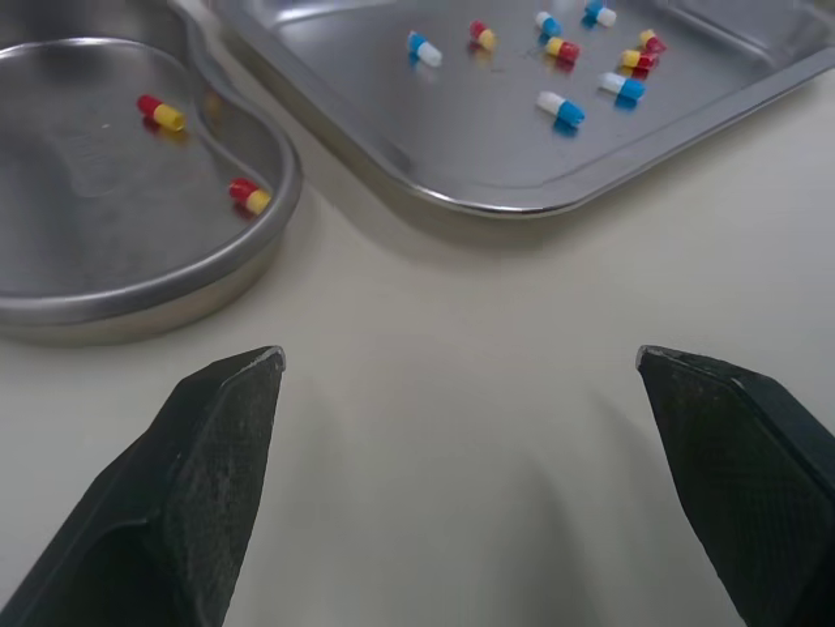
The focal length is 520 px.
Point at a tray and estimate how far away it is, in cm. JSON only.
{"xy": [125, 242], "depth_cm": 15.1}
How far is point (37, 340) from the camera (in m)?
0.12
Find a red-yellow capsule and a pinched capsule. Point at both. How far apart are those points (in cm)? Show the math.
Red-yellow capsule: at (244, 192), depth: about 16.2 cm
Pinched capsule: at (561, 48), depth: about 26.5 cm
Gap across the image: about 16.2 cm
Depth gap = 26.5 - 16.2 = 10.3 cm
Total distance = sqrt(gap across the image^2 + depth gap^2) = sqrt(16.2^2 + 10.3^2) = 19.2 cm
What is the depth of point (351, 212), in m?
0.17
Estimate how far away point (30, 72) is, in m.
0.19
